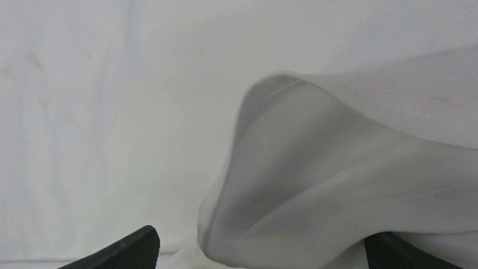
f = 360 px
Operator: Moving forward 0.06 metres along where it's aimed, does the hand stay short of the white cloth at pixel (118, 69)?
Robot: Yes
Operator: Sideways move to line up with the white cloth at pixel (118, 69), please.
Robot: Left: 0.083 metres
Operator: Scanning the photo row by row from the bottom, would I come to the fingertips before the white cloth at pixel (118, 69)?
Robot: Yes
